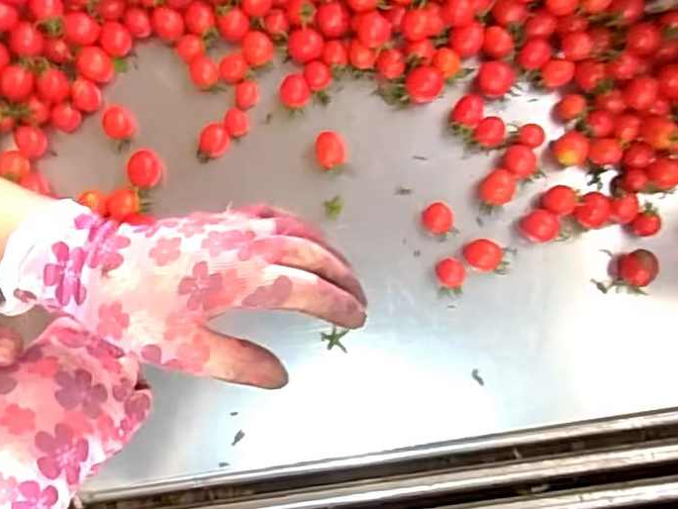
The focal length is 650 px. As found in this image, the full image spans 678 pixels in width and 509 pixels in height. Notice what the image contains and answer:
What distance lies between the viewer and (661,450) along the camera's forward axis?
0.590 metres

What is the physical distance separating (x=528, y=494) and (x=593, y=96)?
1.154 feet

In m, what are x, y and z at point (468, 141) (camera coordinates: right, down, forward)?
(0.115, -0.101, 0.579)

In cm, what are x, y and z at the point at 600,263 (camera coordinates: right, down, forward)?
(23.2, 0.8, 58.4)

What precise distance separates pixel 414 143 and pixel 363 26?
0.110 m

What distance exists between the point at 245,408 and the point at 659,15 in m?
0.481

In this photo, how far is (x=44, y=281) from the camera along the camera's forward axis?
31.8cm

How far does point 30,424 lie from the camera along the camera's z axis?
333 mm

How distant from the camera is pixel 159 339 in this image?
31.3 centimetres

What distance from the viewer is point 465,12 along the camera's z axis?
1.820ft

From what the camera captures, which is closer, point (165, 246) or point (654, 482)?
point (165, 246)

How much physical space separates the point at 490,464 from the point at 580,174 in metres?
0.273

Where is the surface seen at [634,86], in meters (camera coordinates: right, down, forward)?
(0.248, -0.141, 0.553)

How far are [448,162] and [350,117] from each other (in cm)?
9.7

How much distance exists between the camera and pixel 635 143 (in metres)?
0.569

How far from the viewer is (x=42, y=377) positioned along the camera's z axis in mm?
356

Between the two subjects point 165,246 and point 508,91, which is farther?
point 508,91

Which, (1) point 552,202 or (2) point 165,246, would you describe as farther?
(1) point 552,202

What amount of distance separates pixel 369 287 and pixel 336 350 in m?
0.062

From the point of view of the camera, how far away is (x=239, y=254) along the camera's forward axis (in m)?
0.325

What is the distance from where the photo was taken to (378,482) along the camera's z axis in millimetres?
584
